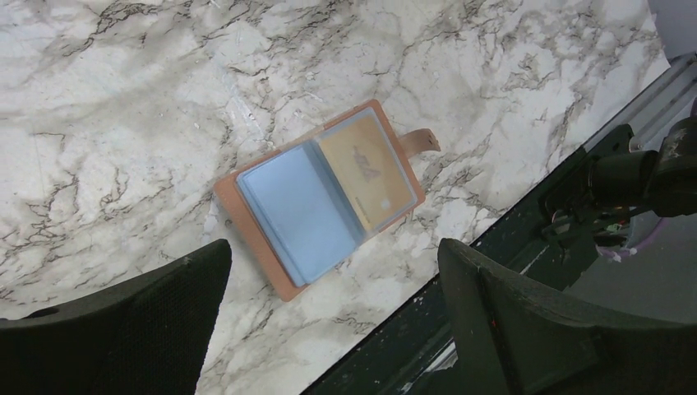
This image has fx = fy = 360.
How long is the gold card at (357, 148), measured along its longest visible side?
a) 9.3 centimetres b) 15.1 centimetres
a) 9.3 centimetres
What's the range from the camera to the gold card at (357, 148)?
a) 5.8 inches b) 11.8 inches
b) 11.8 inches
